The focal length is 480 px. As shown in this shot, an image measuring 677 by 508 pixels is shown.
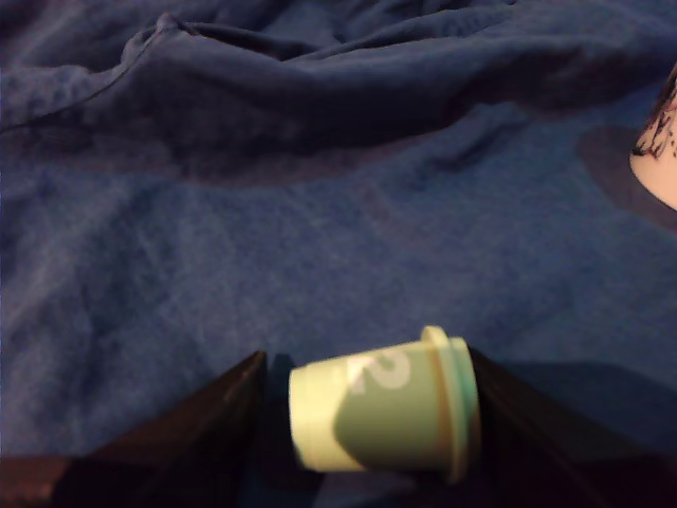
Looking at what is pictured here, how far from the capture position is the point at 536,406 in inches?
3.62

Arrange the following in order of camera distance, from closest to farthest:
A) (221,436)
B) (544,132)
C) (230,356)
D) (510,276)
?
(221,436) < (230,356) < (510,276) < (544,132)

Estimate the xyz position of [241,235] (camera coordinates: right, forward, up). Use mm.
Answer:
(-35, 167, 8)

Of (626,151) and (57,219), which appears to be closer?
(57,219)

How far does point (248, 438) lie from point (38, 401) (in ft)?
0.168

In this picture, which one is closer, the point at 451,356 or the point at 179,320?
the point at 451,356

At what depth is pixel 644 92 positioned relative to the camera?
24.8 cm

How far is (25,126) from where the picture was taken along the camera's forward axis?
0.156 metres

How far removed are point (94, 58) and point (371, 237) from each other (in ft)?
0.402

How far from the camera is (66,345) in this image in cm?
12.6

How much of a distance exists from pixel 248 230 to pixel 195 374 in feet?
0.190

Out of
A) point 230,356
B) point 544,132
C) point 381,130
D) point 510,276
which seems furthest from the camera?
point 544,132

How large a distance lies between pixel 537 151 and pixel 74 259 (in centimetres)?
19.8

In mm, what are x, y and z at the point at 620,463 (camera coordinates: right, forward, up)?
(37, 64, -27)

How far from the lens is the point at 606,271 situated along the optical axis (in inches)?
7.02

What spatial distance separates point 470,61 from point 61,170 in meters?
0.155

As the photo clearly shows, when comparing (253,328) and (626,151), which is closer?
(253,328)

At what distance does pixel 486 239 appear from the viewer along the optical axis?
0.588ft

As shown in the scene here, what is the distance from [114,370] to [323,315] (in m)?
0.059

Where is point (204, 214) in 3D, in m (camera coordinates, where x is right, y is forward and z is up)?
(-0.049, 0.171, 0.016)

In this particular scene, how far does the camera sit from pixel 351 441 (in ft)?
0.349

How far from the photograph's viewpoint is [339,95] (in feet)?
0.570

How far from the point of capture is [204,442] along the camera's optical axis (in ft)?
0.289
